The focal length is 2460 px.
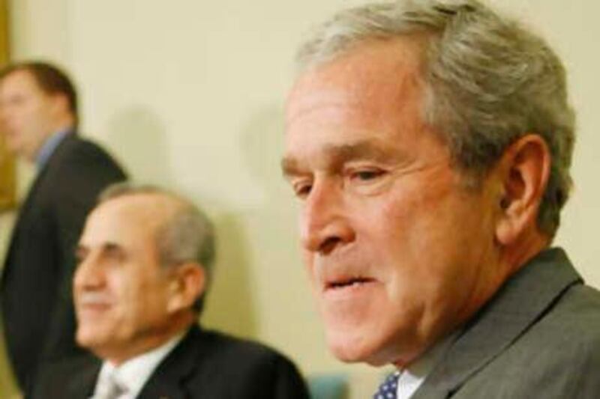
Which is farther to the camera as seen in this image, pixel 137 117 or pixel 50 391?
pixel 137 117

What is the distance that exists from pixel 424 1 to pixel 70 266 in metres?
4.42

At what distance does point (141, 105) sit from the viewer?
7750 mm

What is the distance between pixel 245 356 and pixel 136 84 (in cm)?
273

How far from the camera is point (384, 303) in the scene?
2.18m

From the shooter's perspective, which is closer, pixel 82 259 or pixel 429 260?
pixel 429 260

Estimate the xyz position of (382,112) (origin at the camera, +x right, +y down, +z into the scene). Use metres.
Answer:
(0.07, -0.08, 2.20)

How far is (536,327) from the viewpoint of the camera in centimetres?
211

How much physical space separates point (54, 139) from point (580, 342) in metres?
5.55

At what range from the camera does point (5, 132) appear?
309 inches

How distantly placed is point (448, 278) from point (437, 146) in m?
0.12

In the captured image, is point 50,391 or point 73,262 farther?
point 73,262

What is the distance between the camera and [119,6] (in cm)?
775

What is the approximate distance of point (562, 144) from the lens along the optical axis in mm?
2316

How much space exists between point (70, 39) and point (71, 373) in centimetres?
263

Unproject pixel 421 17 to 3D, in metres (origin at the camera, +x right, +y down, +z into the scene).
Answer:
(0.11, -0.17, 2.27)

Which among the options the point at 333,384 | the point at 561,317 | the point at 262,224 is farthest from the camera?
the point at 262,224

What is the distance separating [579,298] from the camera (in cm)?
219

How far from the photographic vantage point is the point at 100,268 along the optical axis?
5.50 meters

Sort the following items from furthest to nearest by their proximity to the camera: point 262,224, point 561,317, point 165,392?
point 262,224 > point 165,392 > point 561,317

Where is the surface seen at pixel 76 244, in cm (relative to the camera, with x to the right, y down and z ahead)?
(-60, 12, 666)

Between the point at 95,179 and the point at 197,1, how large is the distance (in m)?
0.73

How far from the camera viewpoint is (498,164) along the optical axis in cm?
225
